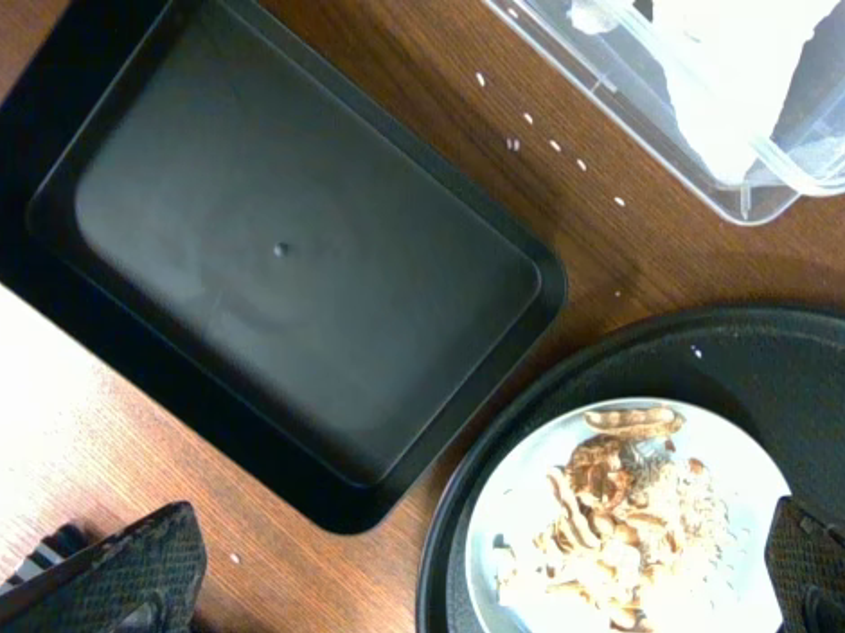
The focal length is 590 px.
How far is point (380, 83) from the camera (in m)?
0.314
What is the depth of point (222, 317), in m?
0.331
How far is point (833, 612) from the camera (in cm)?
8.0
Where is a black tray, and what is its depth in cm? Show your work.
Position in the image: (198, 200)
Edge pixels: (28, 66), (475, 408)
Apparent size = √((475 − 28)² + (408 − 66)²) = 563 px
Real size ≈ 28.1 cm
Distance from the camera = focal length × real size ÷ apparent size = 590 × 28.1 ÷ 563 = 29.4 cm
